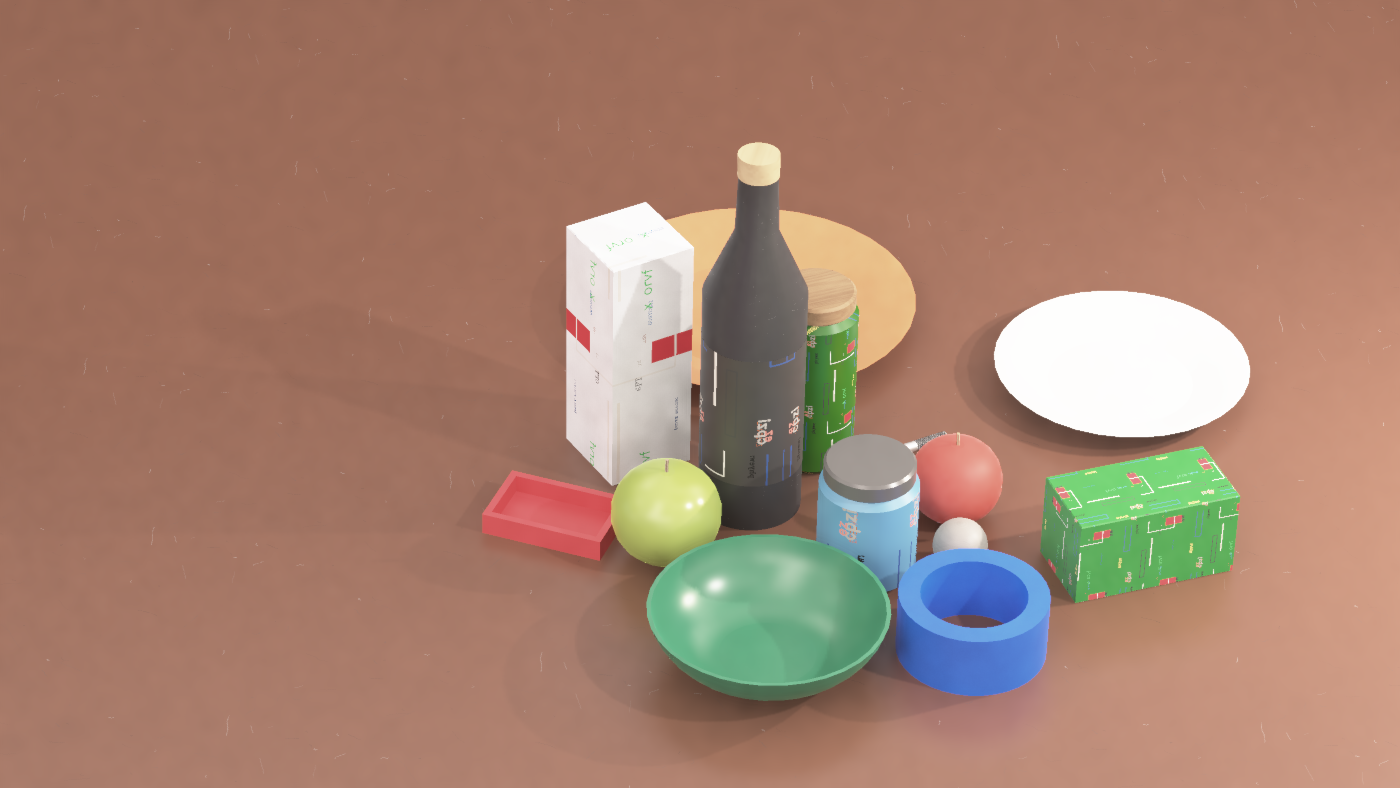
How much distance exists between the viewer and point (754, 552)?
310.8cm

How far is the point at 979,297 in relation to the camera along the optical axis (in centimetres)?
343.8

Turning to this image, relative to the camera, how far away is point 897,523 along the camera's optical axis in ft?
10.128

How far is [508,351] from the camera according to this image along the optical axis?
3.366 m

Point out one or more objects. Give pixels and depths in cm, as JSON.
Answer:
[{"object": "bowl", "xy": [768, 615], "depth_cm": 309.6}, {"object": "box", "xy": [1139, 524], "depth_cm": 309.8}]

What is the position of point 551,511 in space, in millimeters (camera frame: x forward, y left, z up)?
(3195, 109, -86)

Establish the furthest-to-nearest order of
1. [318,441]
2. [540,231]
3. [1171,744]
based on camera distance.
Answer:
[540,231] > [318,441] > [1171,744]

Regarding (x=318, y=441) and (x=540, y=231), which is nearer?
(x=318, y=441)

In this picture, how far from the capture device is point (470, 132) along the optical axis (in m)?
3.625

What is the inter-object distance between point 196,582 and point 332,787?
0.819 ft

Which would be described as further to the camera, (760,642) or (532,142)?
(532,142)

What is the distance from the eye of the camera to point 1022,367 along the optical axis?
3338 mm

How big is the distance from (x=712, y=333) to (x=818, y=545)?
169 mm

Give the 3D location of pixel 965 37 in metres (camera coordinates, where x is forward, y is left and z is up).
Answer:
(3.764, -0.229, 0.308)

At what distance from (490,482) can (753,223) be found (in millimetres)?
317

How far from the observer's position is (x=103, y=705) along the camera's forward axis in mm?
3010

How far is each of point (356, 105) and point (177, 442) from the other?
0.494 meters

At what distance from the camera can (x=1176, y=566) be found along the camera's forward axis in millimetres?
3133
